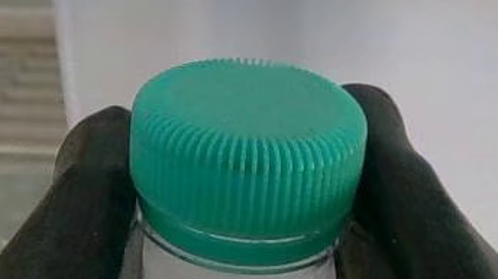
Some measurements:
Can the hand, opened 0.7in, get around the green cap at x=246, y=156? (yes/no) no
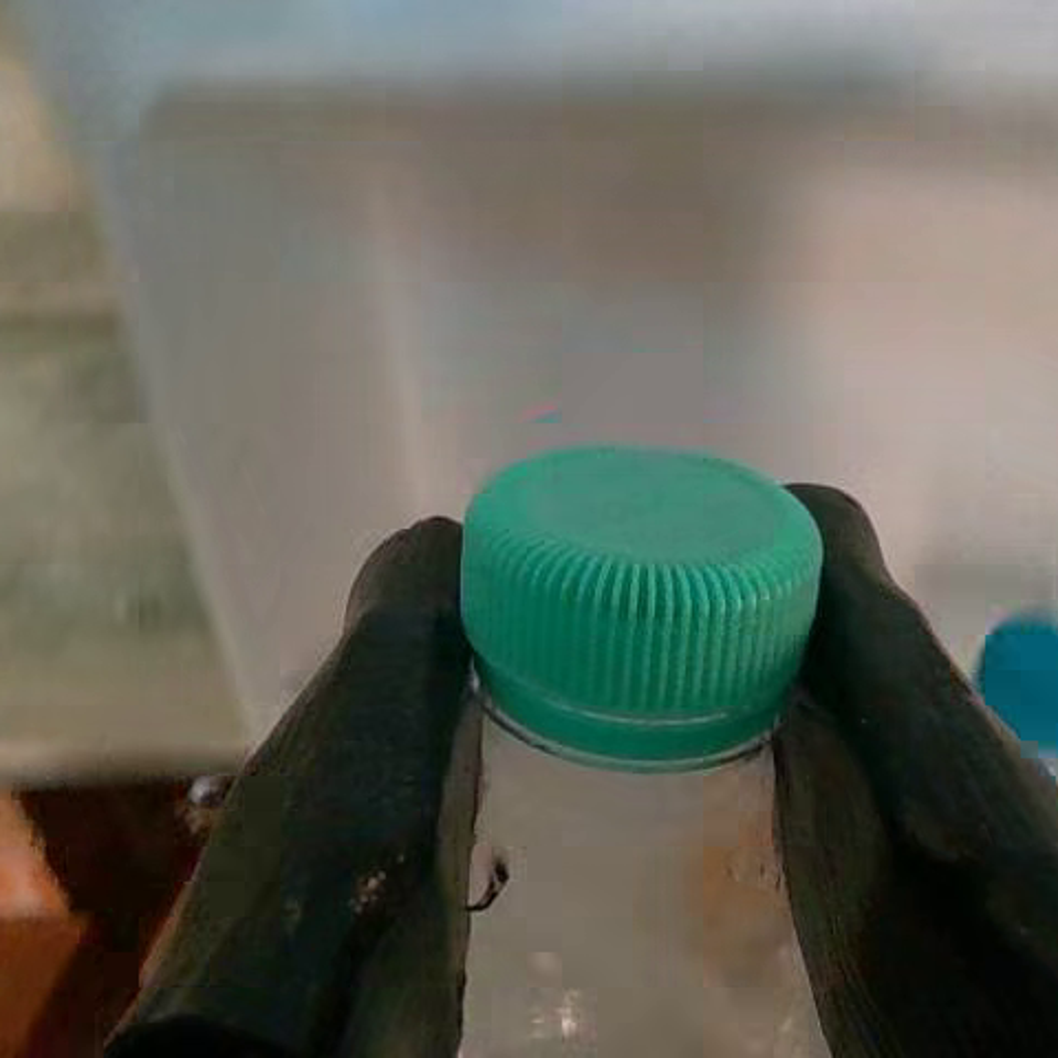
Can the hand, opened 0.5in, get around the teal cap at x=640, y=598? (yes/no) no
